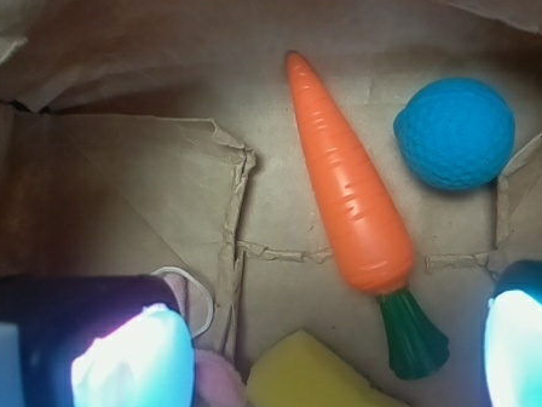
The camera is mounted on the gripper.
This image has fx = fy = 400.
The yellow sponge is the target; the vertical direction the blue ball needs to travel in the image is down.
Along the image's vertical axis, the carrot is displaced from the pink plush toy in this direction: up.
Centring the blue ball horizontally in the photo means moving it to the left.
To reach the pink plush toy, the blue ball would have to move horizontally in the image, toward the left.
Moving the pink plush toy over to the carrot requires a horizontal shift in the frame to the right.
